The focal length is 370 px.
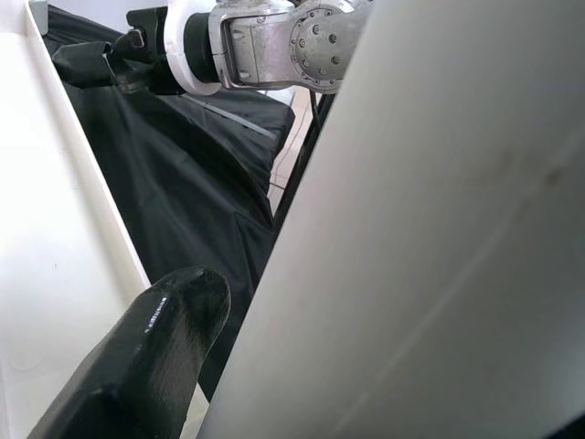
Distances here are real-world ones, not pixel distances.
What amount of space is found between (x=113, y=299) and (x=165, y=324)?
143 millimetres

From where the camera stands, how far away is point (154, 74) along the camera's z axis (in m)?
0.276

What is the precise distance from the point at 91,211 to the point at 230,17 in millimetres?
151

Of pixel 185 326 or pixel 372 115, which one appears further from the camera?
pixel 185 326

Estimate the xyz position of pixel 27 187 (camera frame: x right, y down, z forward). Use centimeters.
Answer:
(-15.6, -1.8, 21.5)

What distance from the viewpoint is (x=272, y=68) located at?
25.2 cm

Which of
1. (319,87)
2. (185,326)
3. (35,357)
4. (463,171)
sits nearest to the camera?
(463,171)

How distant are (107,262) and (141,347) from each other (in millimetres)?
158

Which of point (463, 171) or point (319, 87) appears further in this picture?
point (319, 87)

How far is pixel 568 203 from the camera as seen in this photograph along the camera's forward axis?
0.144 ft

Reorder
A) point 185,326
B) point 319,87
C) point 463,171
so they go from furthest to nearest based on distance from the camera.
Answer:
1. point 319,87
2. point 185,326
3. point 463,171

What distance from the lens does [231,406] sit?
72 mm

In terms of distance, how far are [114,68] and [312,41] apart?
0.500 ft

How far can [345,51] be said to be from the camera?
0.740 feet

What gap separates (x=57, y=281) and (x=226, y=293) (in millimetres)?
139

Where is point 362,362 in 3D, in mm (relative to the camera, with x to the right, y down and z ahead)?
(10, 22, 57)

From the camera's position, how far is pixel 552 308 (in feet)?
0.157

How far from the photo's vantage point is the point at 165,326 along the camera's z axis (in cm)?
6.9

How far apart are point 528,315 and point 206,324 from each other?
0.065 meters

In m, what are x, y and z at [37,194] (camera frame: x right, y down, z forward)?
(-0.151, -0.015, 0.215)

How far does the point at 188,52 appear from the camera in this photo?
260 millimetres

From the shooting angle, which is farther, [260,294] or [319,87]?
[319,87]

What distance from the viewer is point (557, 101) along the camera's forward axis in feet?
0.142
